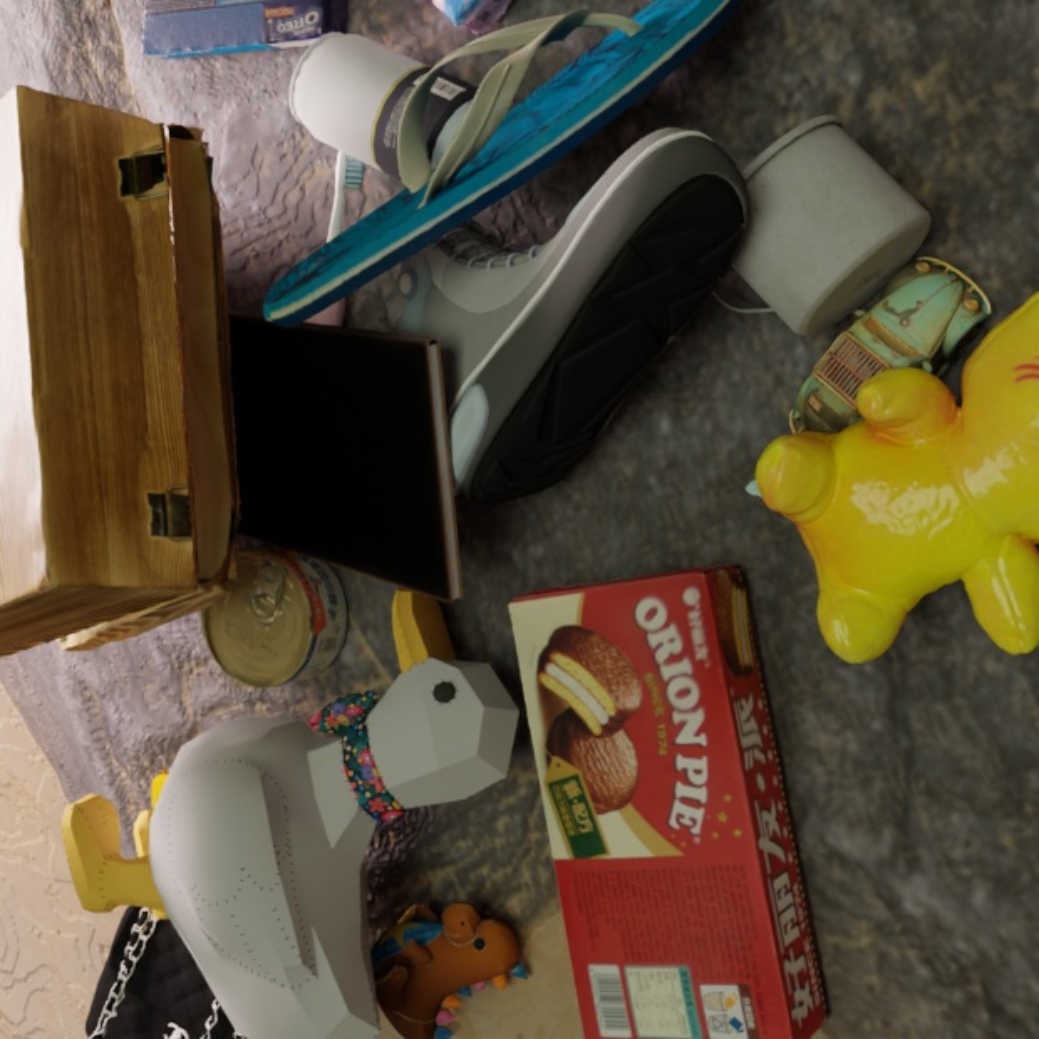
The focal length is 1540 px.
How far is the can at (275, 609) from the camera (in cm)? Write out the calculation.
Endpoints: (201, 617), (348, 617)
Actual span ~ 9.1 cm
Apparent span = 348 - 201 = 147 px
Depth = focal length * actual span / apparent span = 1540 * 9.1 / 147 = 95.3 cm
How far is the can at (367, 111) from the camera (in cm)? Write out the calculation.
Endpoints: (302, 53), (453, 131)
Actual span ~ 9.7 cm
Apparent span = sqrt((453 - 302)**2 + (131 - 53)**2) = 170 px
Depth = focal length * actual span / apparent span = 1540 * 9.7 / 170 = 87.9 cm
